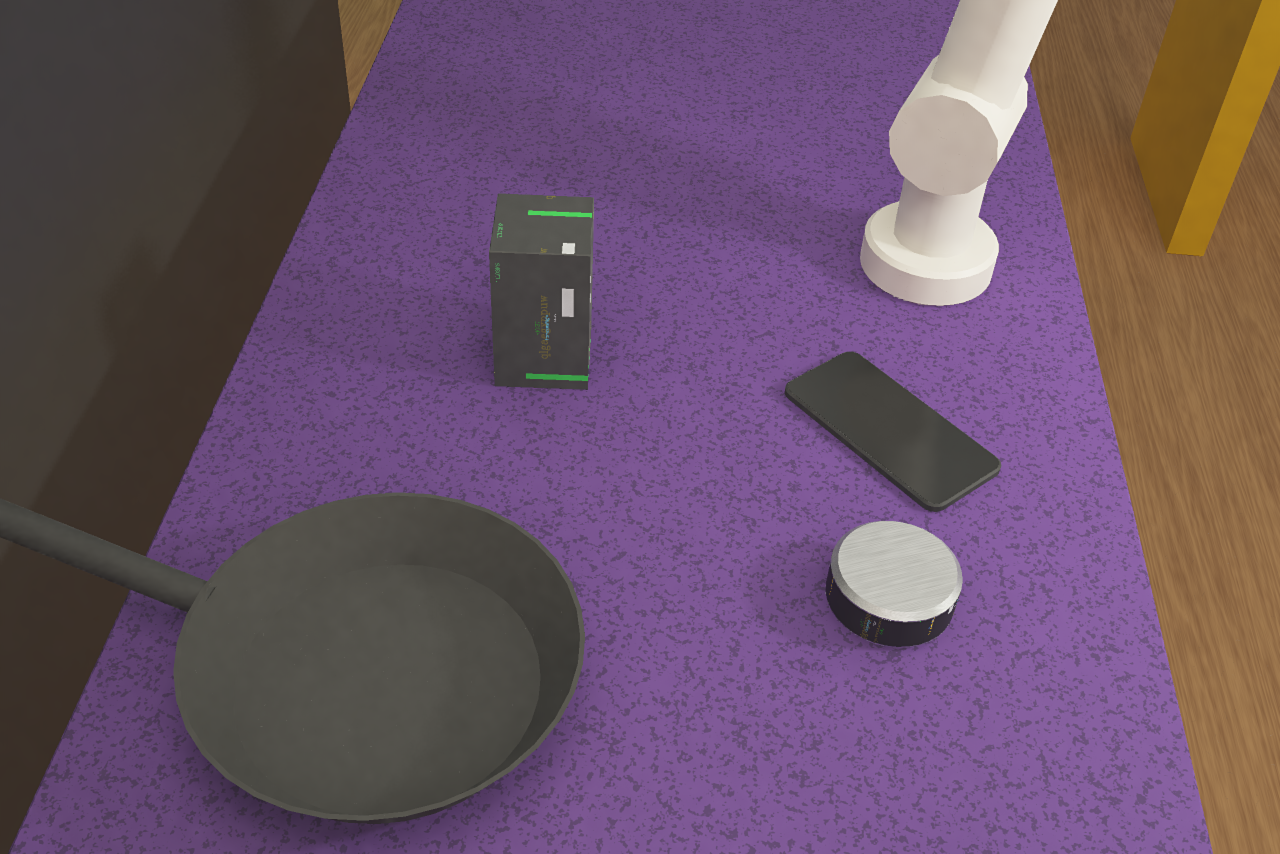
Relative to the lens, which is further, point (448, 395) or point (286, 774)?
point (448, 395)

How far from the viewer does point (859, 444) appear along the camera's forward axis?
1.007 meters

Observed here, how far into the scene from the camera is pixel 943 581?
34.65 inches

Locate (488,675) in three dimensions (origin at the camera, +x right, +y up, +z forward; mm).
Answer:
(-94, -154, 850)

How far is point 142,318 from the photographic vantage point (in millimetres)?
1184

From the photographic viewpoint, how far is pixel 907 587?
0.875 meters

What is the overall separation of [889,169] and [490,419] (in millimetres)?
496

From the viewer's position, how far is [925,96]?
3.379 feet

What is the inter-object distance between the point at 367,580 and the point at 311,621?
0.152 ft

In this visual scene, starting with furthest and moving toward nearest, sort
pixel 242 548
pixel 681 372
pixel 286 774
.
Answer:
pixel 681 372 → pixel 242 548 → pixel 286 774

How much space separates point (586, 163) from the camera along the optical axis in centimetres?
127.5

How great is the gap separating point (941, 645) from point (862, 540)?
3.29 inches

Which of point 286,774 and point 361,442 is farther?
point 361,442

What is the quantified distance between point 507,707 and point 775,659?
0.566 ft

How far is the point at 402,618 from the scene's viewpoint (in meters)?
0.880

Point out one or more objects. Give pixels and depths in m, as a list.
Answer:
- box [541, 290]: 0.983 m
- phone [893, 431]: 1.018 m

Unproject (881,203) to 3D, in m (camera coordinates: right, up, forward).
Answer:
(0.219, 0.203, 1.247)

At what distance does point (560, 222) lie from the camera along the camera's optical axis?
988 millimetres
